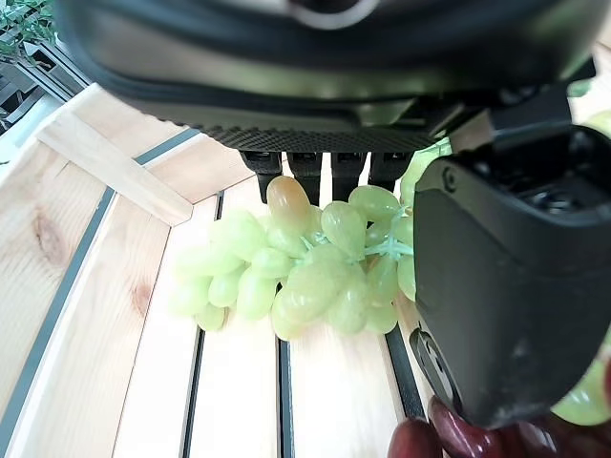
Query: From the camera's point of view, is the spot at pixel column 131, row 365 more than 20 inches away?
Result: No.
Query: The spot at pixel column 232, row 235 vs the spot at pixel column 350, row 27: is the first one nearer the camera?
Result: No.
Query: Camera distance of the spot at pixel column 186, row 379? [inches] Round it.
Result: Roughly 8 inches from the viewpoint.
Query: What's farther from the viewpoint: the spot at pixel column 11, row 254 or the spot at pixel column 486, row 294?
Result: The spot at pixel column 11, row 254 is the more distant one.
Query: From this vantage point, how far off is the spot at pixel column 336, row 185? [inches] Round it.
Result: Somewhere near 5 inches.
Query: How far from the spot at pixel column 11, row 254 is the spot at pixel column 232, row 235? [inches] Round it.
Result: It comes to 6 inches.
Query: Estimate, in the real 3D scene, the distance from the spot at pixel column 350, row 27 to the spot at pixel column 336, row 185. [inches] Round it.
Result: Estimated: 3 inches.
